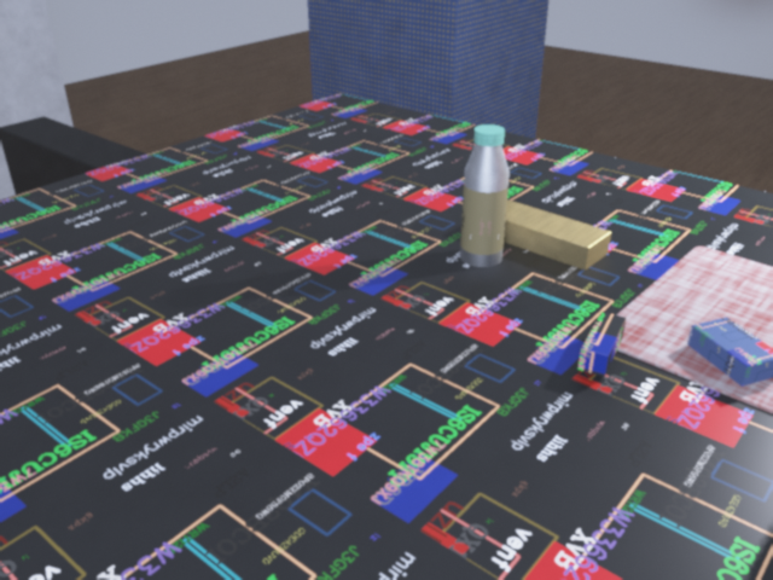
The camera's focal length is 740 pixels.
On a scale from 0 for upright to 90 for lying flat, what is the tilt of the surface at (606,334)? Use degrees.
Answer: 90°
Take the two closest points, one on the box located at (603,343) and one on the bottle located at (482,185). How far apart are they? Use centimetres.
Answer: 15.7 cm
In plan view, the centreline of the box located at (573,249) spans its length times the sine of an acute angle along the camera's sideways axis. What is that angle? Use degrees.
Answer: 48°
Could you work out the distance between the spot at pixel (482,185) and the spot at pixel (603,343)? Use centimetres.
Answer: 21.7 cm
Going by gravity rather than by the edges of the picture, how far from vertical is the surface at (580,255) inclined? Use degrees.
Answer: 1°
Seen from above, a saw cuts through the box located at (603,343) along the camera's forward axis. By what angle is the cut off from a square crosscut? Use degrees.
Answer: 62°
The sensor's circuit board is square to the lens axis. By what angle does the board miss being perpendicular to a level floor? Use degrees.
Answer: 30°
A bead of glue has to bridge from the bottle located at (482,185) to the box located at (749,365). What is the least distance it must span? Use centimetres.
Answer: 22.0 cm
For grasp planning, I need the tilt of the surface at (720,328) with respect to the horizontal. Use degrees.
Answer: 0°
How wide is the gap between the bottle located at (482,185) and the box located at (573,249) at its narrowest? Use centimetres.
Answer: 2.5 cm
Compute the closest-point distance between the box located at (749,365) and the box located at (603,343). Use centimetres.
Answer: 5.6 cm
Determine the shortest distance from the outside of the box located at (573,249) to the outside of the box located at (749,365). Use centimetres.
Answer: 15.6 cm
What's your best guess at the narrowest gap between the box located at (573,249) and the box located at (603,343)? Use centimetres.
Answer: 12.4 cm
